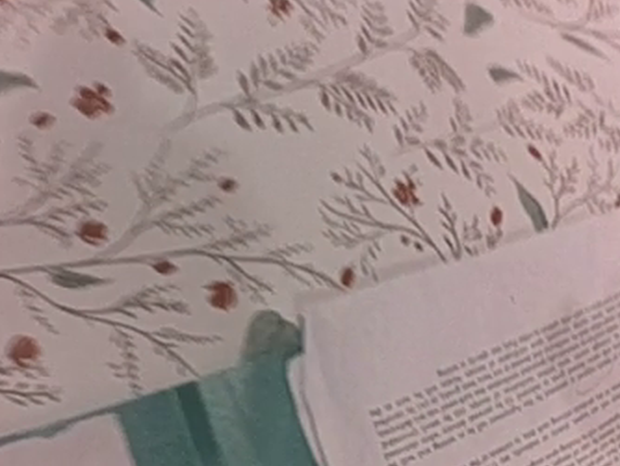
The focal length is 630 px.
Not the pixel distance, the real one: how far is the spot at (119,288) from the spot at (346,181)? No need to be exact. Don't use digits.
Eleven centimetres
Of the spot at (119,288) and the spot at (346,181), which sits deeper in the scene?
The spot at (346,181)
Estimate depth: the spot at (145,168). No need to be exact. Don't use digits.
Twenty-five centimetres
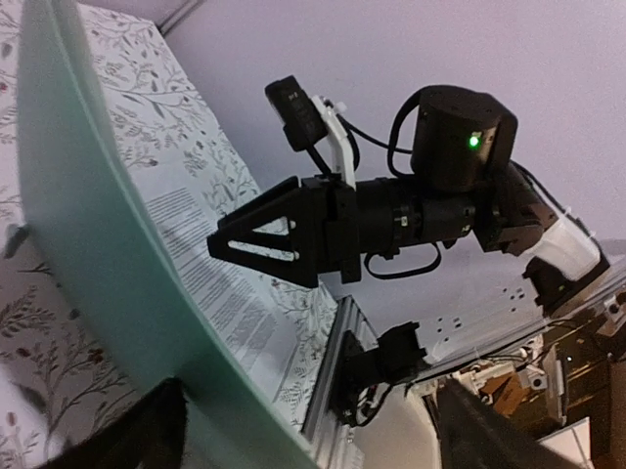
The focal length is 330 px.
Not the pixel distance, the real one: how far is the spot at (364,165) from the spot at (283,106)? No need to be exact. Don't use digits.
Forty-three centimetres
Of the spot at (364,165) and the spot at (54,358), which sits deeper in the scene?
The spot at (364,165)
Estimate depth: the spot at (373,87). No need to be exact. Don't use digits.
Fifty-eight centimetres
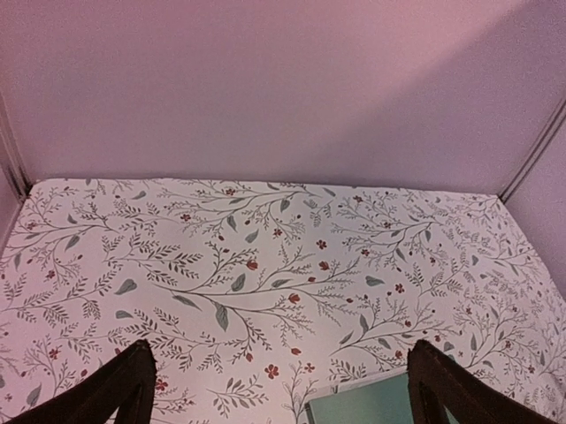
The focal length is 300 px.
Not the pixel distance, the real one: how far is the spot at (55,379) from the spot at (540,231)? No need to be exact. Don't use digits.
One hundred six centimetres
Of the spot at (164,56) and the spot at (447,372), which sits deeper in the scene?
The spot at (164,56)
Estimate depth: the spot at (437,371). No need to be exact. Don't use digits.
Seven centimetres
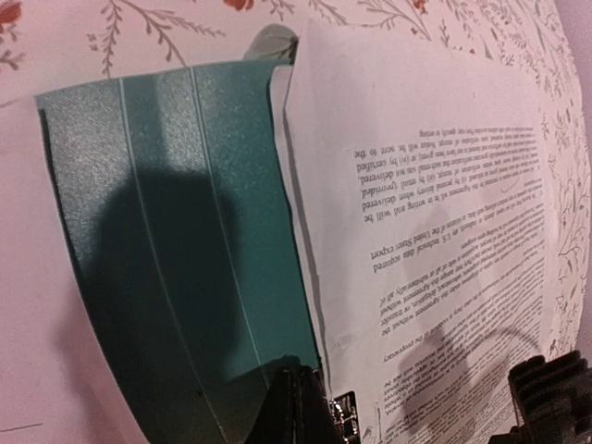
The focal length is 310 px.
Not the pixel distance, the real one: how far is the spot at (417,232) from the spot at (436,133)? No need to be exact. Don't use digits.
Five centimetres
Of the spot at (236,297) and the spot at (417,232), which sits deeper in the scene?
The spot at (417,232)
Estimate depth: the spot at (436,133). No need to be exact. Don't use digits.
Thirteen centimetres
